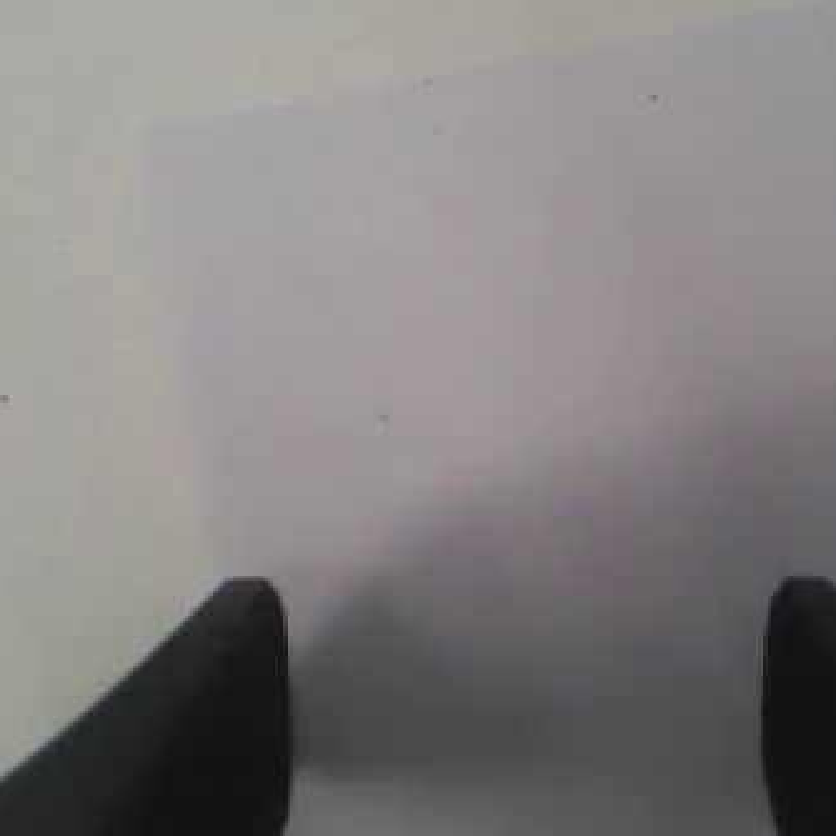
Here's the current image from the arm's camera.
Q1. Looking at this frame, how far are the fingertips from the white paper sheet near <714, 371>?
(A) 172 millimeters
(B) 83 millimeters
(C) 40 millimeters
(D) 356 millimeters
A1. C

